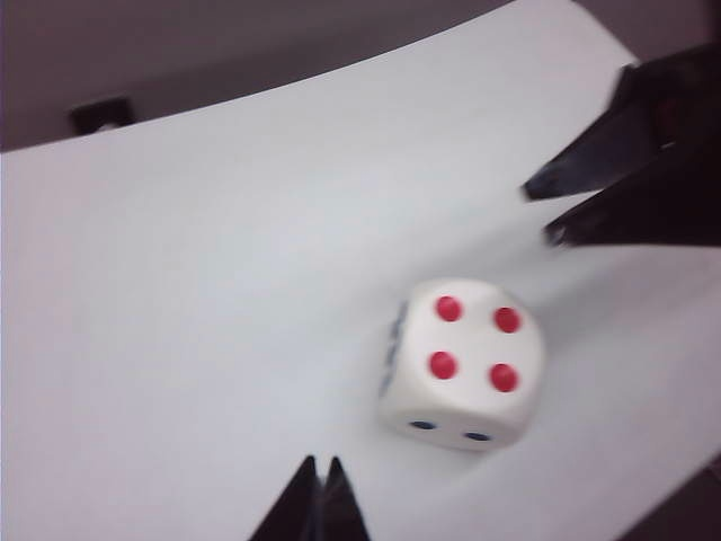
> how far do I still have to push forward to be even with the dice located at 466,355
Roughly 15.0 centimeters.
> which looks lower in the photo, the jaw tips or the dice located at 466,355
In the photo, the jaw tips appear lower than the dice located at 466,355.
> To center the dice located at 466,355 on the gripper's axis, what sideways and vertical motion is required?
Move 5.9 centimeters right and 9.0 centimeters down.
